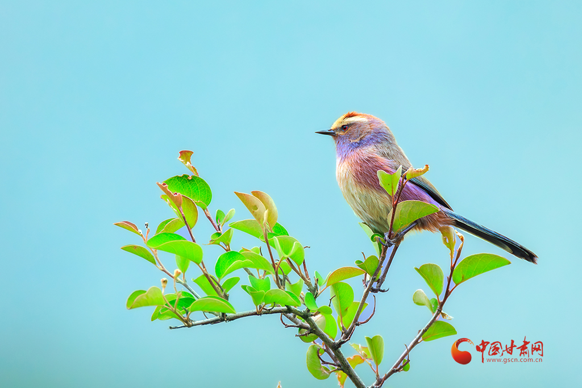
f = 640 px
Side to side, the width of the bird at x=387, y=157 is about 3.2 cm.
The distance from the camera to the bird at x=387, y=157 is 27.8 cm.
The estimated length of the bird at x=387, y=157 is 10.8 cm.
